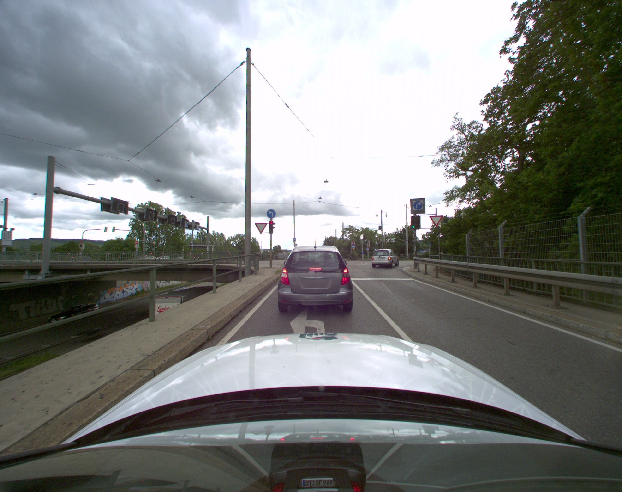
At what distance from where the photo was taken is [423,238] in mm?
51717

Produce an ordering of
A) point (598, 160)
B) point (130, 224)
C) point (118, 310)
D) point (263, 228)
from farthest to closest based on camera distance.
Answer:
point (130, 224)
point (118, 310)
point (263, 228)
point (598, 160)

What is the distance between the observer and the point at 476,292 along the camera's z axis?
700 cm

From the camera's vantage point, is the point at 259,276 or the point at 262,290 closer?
the point at 262,290

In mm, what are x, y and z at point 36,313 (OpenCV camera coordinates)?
(-33624, 8168, 28013)

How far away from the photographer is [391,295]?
727cm

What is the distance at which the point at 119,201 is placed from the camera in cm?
2230

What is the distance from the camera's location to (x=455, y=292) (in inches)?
303

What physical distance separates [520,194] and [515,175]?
1.22 meters

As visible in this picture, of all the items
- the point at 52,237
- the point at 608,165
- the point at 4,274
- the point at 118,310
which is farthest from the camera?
the point at 118,310

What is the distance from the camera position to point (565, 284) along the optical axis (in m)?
4.86

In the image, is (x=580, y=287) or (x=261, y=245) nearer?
(x=580, y=287)

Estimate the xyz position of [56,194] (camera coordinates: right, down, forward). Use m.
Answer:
(-19.28, -3.68, 17.32)

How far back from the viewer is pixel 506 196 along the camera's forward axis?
1000cm

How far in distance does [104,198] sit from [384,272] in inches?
1009

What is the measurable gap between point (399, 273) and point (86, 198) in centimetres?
2533

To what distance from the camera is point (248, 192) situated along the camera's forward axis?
11872 millimetres

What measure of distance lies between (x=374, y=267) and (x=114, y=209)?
24.1 meters

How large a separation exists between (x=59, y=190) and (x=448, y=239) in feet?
93.5

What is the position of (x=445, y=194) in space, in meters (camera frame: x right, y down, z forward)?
(10.83, -4.15, 19.44)

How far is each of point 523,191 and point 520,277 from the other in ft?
21.5

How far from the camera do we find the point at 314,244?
6.22 meters

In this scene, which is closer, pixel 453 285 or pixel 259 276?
pixel 453 285
